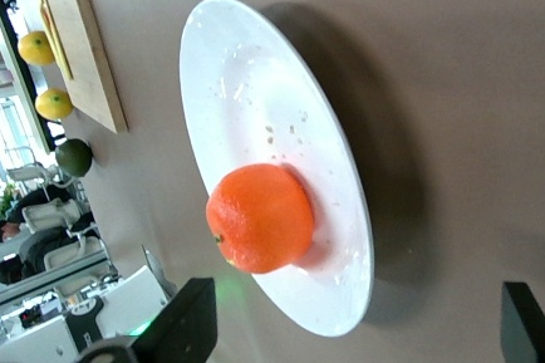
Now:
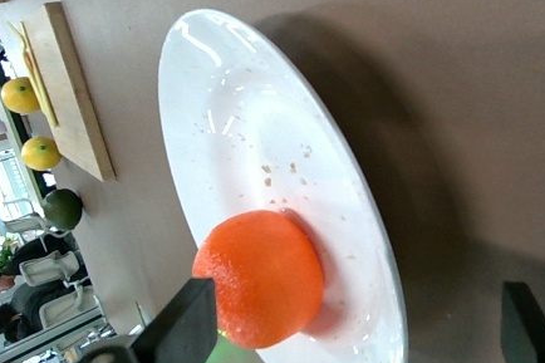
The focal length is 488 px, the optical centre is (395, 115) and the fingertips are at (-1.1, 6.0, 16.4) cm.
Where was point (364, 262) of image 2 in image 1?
[347, 208]
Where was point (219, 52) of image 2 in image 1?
[232, 31]
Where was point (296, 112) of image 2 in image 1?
[297, 84]
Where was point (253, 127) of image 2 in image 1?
[259, 94]
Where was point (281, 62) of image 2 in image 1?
[285, 45]
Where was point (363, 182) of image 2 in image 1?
[347, 145]
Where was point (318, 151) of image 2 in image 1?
[313, 117]
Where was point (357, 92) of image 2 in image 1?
[345, 72]
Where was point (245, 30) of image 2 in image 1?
[257, 18]
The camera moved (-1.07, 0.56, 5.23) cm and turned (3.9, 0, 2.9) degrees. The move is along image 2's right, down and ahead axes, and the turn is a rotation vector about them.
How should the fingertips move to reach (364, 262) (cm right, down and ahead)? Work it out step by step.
In image 1: (347, 208)
Lens distortion: small
Corrected for the turn = (347, 208) rotated by (-3.9, 0, -2.9) degrees = (352, 245)
Shift in y = 245 - 262 = -17 px
Pixels from centre = 245 - 115 = 130 px
Depth = (focal length × move down - pixels from centre × move ahead) / shift = (488 × 0.56 - 130 × 5.23) / (-17) = (273.28 - 679.9) / (-17) = -406.62 / (-17) = 23.9 cm
Right of the camera = (x - centre x) × depth / focal length = (364 - 395) × 23.9 / 488 = -1.5 cm
Down from the camera = (y - centre y) × depth / focal length = (262 - 115) × 23.9 / 488 = 7.2 cm
Offset = (right, down, depth) - fingertips = (-1.5, 7.2, 23.9) - (-1.1, 6.0, 16.4) = (-0.4, 1.2, 7.5) cm
Would the fingertips close on that exact spot? no
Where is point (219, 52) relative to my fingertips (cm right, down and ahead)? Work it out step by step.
In image 1: (232, 31)
Lens distortion: small
Corrected for the turn = (232, 31) rotated by (-3.9, 0, -2.9) degrees = (230, 73)
Shift in y = 73 - 52 = 21 px
Pixels from centre = 73 - 115 = -42 px
Depth = (focal length × move down - pixels from centre × move ahead) / shift = (488 × 0.56 - (-42) × 5.23) / 21 = (273.28 - (-219.66)) / 21 = 492.94 / 21 = 23.5 cm
Right of the camera = (x - centre x) × depth / focal length = (219 - 395) × 23.5 / 488 = -8.5 cm
Down from the camera = (y - centre y) × depth / focal length = (52 - 115) × 23.5 / 488 = -3.0 cm
Offset = (right, down, depth) - fingertips = (-8.5, -3.0, 23.5) - (-1.1, 6.0, 16.4) = (-7.4, -9.0, 7.1) cm
Would the fingertips close on that exact spot? no
